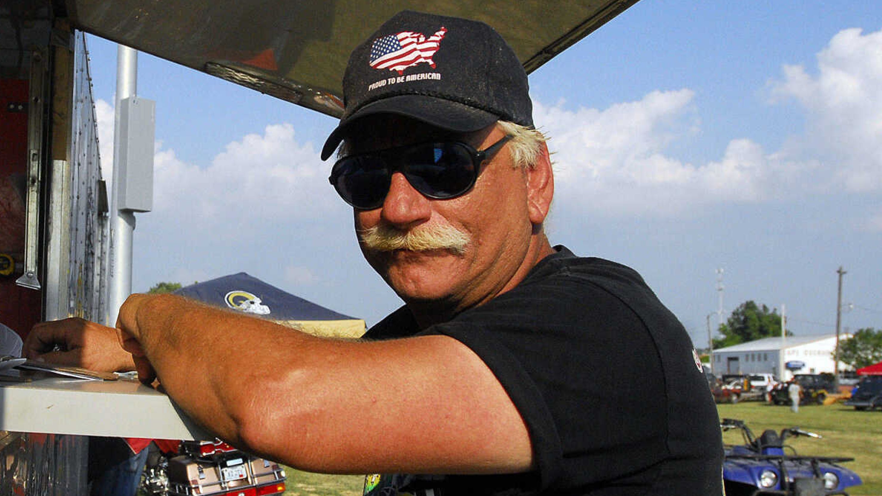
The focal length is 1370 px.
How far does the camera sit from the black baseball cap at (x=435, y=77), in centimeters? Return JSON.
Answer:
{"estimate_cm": 158.4}
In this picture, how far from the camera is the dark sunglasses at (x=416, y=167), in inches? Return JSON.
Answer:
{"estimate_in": 64.3}
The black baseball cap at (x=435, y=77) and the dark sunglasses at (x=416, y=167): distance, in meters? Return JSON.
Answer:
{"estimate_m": 0.112}
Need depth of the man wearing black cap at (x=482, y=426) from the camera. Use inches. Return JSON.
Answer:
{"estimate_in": 53.7}
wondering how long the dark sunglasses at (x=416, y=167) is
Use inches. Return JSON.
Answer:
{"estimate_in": 8.6}
